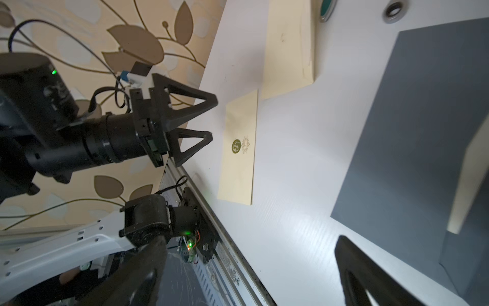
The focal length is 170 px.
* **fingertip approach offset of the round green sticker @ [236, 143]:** 11 inches
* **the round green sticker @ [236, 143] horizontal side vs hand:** Left
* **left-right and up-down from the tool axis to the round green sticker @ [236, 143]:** 1 inch left, 3 inches down
